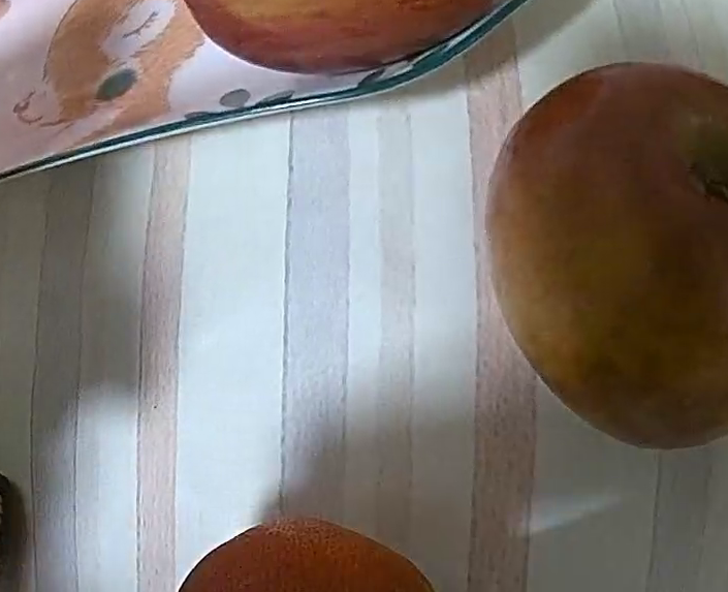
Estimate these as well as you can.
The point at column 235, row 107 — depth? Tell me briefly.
Somewhere near 133 mm.
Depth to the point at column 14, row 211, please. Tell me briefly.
The camera is 180 mm from the point at column 14, row 211.
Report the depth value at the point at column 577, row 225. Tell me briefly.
Looks like 85 mm.
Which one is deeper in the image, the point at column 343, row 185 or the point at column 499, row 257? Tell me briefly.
The point at column 343, row 185 is the farther one.
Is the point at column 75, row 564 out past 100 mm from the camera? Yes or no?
yes
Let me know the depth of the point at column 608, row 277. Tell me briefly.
Roughly 83 mm.
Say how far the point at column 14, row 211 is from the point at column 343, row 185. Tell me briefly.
Looks like 106 mm.
